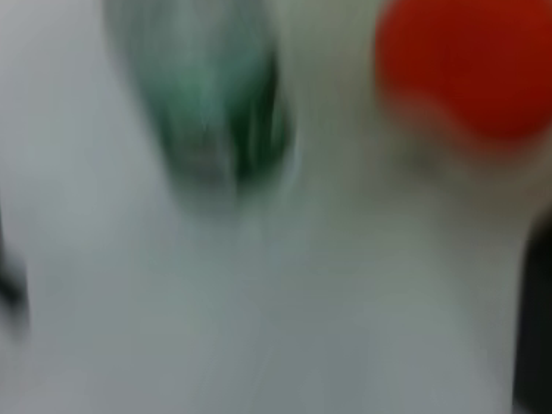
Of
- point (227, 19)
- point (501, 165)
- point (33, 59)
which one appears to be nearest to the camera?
point (227, 19)

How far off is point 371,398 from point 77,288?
133 millimetres

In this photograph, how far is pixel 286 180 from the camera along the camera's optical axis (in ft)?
1.254

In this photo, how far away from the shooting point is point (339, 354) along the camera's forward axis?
33.8cm

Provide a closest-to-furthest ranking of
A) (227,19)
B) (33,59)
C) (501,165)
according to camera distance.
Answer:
(227,19) < (501,165) < (33,59)

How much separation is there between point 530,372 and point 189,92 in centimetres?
15.0

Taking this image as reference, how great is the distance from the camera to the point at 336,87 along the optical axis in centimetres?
39.7

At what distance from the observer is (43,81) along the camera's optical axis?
440 millimetres

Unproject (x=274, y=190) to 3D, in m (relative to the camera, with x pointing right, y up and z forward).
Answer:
(-0.001, 0.007, 0.379)

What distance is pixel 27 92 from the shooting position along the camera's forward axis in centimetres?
43.9

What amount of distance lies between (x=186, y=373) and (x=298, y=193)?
0.295ft

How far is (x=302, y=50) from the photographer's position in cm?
40.2

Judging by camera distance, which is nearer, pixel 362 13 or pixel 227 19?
pixel 227 19

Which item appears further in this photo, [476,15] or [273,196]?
[273,196]

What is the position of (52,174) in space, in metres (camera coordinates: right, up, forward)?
(-0.102, 0.015, 0.409)

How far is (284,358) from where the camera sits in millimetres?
341

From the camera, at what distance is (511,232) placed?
35.1 centimetres

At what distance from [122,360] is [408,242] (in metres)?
0.123

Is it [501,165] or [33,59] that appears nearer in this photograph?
[501,165]

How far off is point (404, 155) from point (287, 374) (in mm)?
108

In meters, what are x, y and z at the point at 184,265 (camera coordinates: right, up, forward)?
(-0.038, -0.025, 0.371)

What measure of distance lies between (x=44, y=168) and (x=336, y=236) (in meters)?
0.142

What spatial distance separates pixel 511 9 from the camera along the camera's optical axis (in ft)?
1.045
